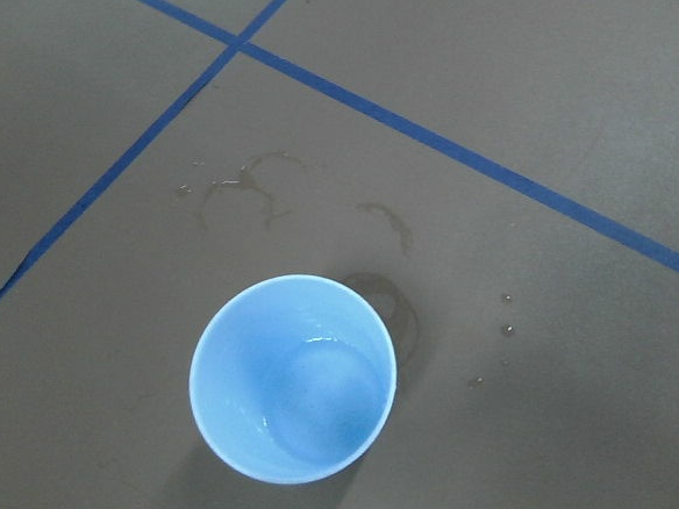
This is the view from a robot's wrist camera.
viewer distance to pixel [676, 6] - 34.2 cm
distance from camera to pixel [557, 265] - 28.6 cm
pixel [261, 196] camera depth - 32.9 cm
